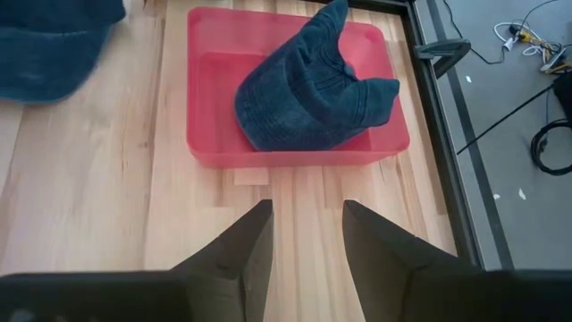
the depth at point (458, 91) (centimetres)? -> 170.2
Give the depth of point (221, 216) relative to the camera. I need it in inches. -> 12.9
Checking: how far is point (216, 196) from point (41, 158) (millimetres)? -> 188
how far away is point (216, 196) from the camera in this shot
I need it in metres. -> 0.335
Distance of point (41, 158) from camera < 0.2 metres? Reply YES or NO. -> NO
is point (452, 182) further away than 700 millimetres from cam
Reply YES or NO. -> NO
